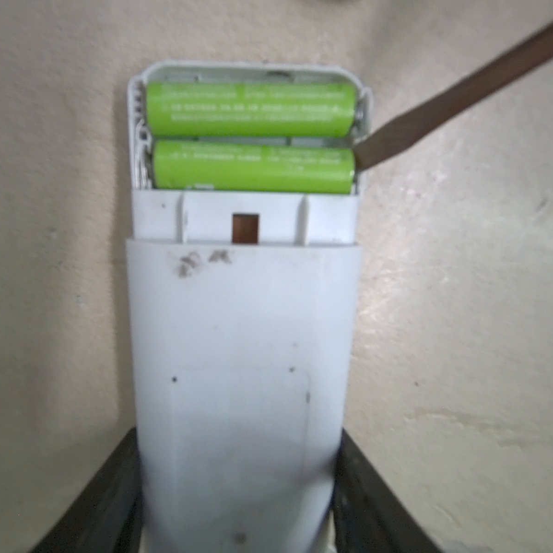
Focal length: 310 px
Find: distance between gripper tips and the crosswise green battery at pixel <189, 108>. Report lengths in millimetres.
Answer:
87 millimetres
